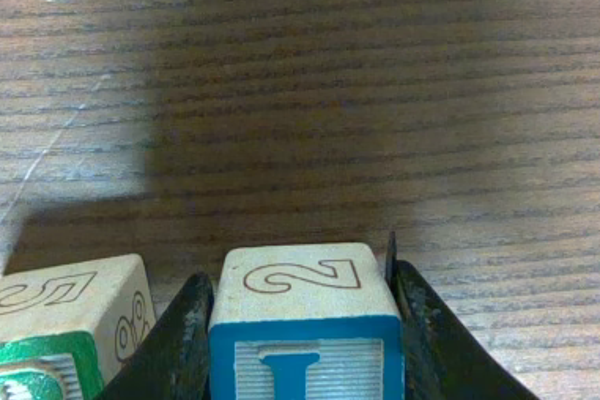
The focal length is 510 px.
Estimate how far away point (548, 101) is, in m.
0.103
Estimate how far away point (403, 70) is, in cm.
10.2
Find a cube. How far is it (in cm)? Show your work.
Position in the image: (304, 326)
Edge pixels: (209, 331), (398, 328)
Size in the image = √((398 - 209)² + (331 - 328)²) = 189 px
Physical size ≈ 2.7 cm
Depth = focal length × physical size / size in the image = 510 × 2.7 / 189 = 7.3 cm
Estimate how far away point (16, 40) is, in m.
0.097
